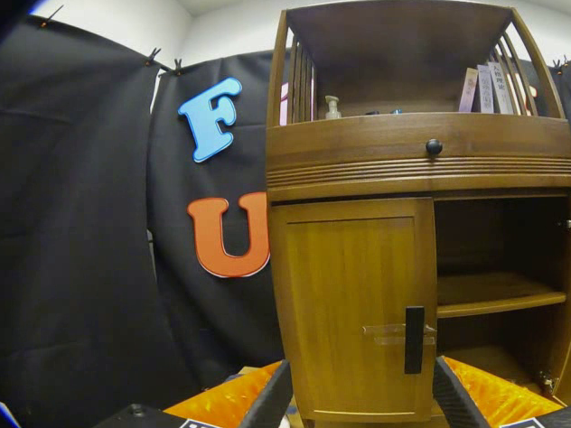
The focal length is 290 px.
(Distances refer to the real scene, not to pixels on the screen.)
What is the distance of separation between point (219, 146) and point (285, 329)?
72.1 cm

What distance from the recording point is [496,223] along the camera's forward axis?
1.942 feet

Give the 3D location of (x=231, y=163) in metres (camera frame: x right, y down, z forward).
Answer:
(-0.184, -0.186, 0.938)

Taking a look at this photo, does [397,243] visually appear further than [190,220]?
No

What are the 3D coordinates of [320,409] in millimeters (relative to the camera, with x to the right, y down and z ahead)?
(37, 432, 447)

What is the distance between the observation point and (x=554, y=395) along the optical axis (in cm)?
24.7

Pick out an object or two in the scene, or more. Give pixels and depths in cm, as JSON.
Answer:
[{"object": "brown wooden double-door shoe cabinet", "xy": [418, 162], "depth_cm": 38.3}, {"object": "black vertical handle", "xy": [414, 339], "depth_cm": 35.6}]

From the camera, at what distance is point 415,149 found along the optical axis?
0.386 metres

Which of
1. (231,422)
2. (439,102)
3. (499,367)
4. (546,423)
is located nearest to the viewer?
(546,423)

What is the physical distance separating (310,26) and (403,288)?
0.688 meters

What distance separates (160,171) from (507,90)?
108.0cm

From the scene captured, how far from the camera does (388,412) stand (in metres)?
0.393

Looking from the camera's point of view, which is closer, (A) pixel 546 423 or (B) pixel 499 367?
(A) pixel 546 423

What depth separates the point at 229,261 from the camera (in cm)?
90.2

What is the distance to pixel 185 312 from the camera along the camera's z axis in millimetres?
941

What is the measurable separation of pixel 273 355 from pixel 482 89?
106.9cm

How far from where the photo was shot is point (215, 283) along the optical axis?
91.5cm

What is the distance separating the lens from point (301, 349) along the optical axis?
1.488 feet
